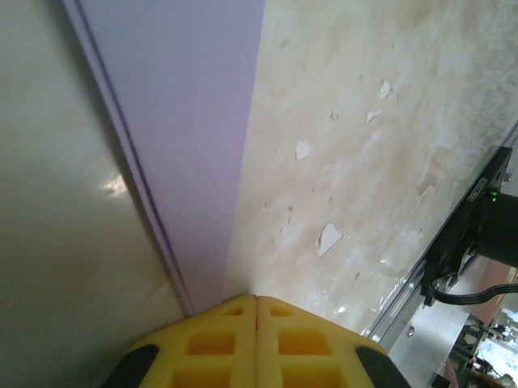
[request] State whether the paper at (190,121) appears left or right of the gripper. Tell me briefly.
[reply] Left, no doubt.
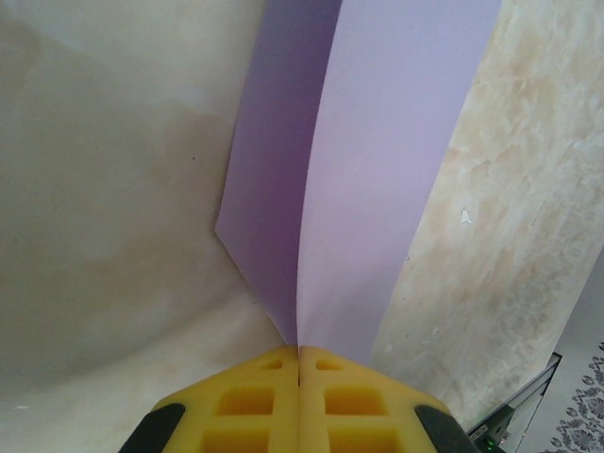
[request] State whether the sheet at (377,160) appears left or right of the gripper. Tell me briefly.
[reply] Right, no doubt.
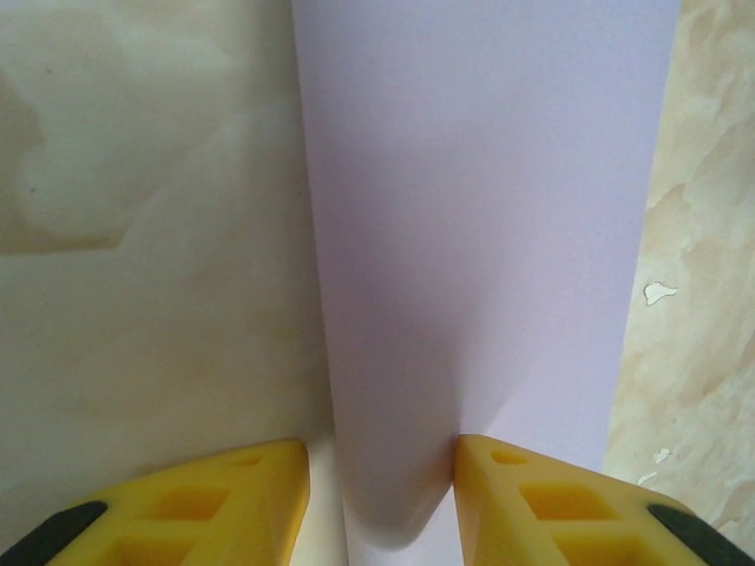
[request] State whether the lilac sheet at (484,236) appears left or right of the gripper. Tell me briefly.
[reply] Right, no doubt.
